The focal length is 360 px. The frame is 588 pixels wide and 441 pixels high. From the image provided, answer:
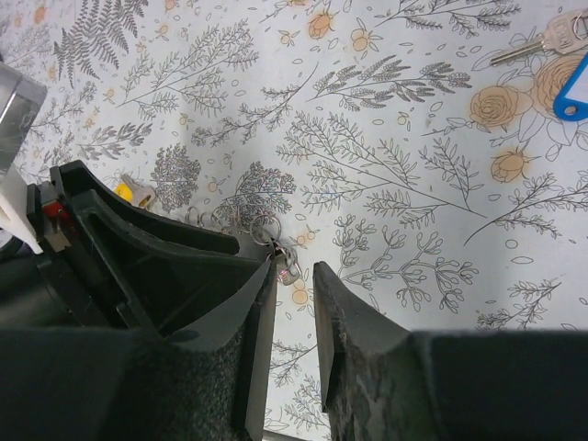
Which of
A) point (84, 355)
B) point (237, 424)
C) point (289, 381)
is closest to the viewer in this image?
point (84, 355)

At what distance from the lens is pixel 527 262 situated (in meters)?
0.22

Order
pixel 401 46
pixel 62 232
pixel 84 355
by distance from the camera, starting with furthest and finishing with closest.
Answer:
pixel 401 46 > pixel 62 232 > pixel 84 355

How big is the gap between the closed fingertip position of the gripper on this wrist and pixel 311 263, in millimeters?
126

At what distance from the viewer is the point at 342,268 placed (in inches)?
10.39

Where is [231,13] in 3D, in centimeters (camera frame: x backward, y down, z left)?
(-31.4, -18.6, 5.8)

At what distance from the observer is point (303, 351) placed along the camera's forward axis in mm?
274

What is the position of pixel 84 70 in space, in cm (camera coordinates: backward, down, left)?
(-39.3, -17.0, 23.4)

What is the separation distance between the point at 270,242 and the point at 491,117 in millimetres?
177

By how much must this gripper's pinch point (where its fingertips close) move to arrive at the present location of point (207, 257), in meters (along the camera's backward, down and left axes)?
(-0.061, 0.001, 0.052)

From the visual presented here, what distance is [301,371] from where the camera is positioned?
0.899 feet

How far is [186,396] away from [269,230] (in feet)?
0.82

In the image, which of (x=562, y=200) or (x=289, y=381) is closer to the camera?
(x=562, y=200)

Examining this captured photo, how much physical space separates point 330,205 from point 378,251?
0.160 ft

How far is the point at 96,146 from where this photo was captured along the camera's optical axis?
380 millimetres

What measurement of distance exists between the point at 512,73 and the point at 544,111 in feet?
0.10

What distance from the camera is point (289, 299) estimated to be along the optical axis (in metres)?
0.28

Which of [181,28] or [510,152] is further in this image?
[181,28]

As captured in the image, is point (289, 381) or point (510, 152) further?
point (289, 381)

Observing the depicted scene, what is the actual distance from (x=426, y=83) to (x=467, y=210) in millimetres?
91

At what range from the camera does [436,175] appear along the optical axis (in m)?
0.24

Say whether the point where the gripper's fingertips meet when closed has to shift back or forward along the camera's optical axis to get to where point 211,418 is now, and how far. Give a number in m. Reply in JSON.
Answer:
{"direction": "back", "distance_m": 0.099}

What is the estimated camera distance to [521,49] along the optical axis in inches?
8.71

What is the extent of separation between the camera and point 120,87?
1.205 ft

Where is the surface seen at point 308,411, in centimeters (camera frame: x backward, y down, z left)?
(-27.1, 14.1, -0.8)

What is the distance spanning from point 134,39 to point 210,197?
19.4 centimetres

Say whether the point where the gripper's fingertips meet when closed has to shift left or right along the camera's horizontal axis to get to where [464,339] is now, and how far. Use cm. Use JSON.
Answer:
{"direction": "right", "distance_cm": 1.7}
